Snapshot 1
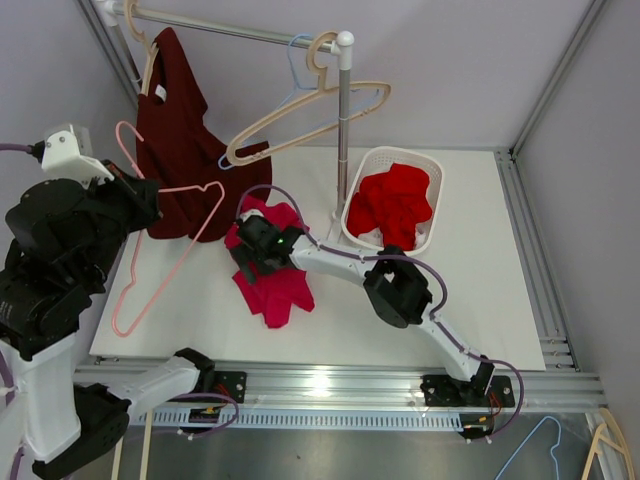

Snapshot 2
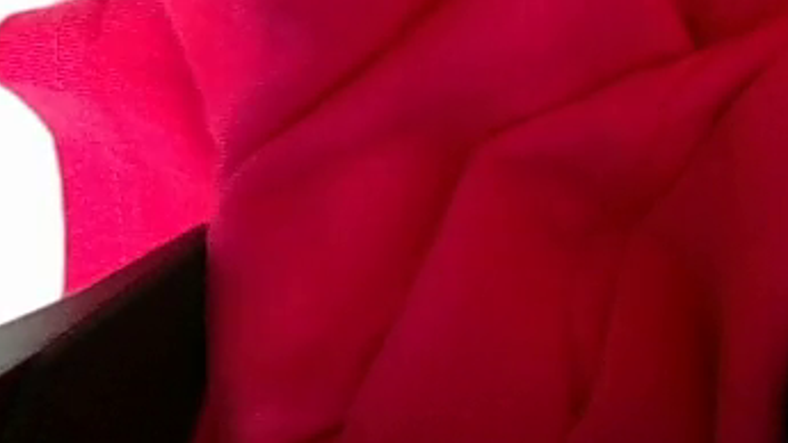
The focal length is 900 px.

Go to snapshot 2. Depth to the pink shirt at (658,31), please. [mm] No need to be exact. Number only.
113
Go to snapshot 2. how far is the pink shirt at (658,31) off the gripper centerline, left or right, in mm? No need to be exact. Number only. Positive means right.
23
